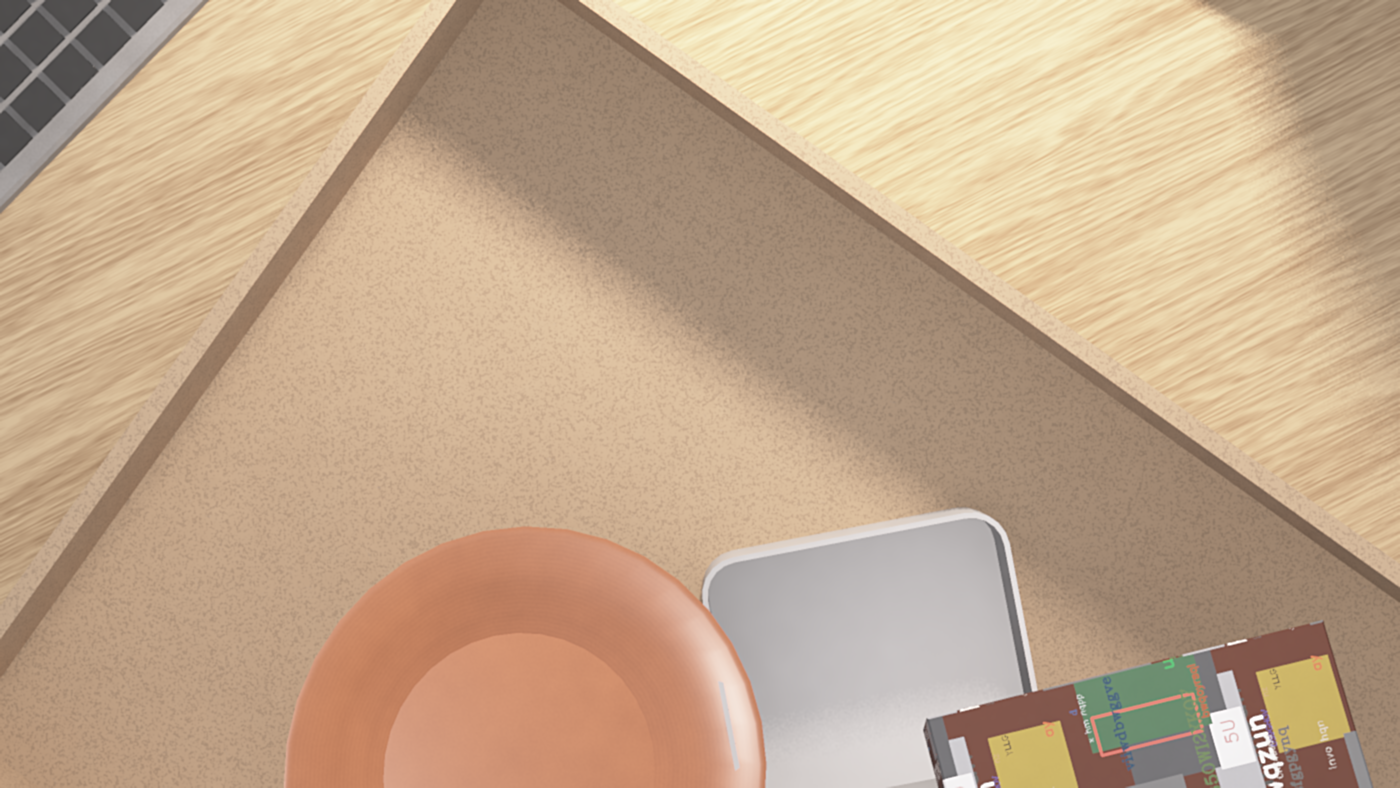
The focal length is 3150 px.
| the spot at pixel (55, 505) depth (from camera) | 1.29 m |
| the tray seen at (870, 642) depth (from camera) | 1.28 m |
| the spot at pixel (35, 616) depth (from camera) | 1.26 m |
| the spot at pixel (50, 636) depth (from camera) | 1.29 m |
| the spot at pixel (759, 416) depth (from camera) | 1.29 m |
